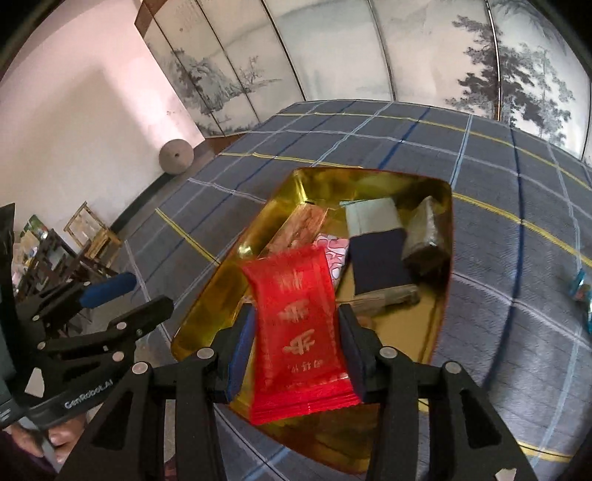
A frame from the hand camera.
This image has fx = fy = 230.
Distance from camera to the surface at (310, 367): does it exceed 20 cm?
No
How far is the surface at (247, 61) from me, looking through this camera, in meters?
1.054 m
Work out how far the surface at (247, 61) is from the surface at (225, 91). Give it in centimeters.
36.8 cm
